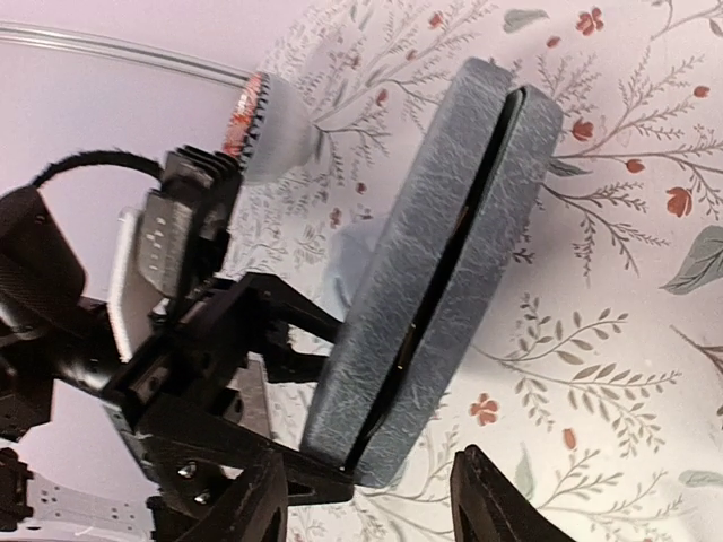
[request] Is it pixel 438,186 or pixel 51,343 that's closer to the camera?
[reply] pixel 438,186
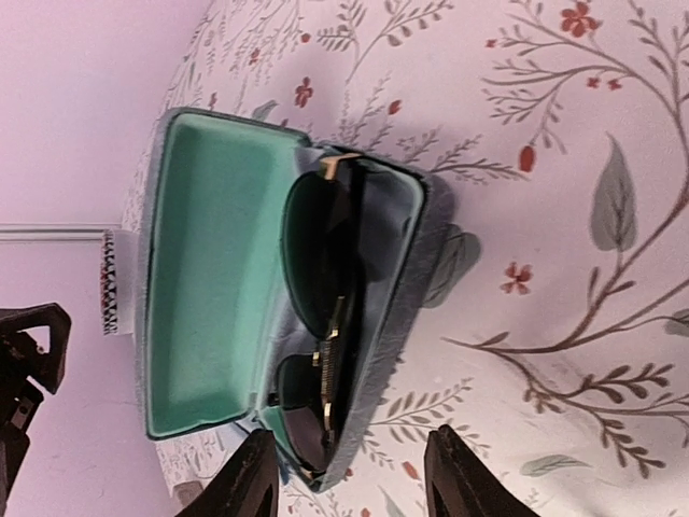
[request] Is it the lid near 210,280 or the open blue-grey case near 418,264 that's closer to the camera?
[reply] the open blue-grey case
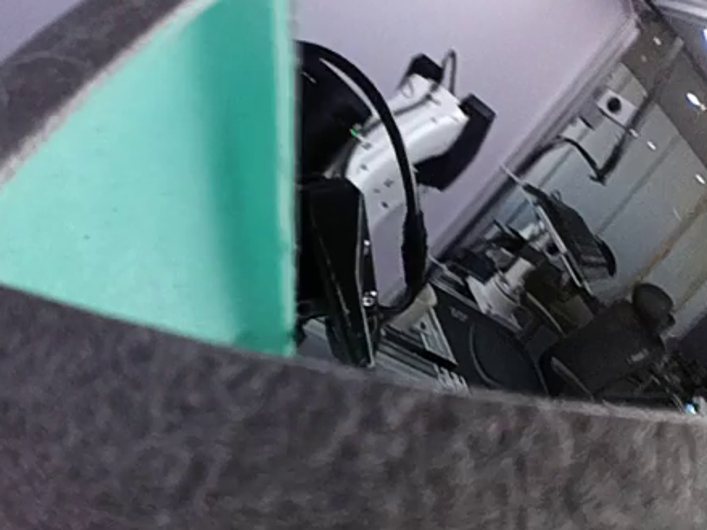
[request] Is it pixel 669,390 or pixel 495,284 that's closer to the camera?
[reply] pixel 495,284
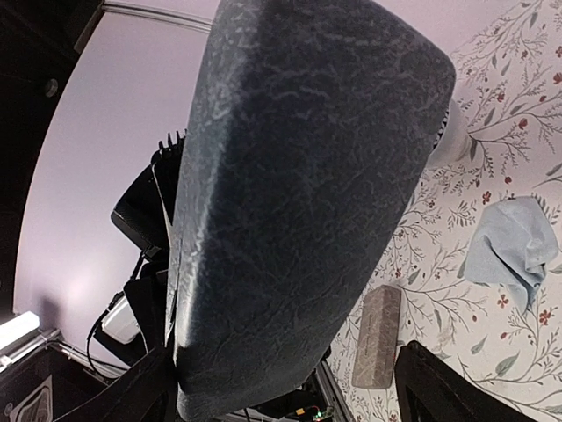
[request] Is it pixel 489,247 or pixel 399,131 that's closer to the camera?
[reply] pixel 399,131
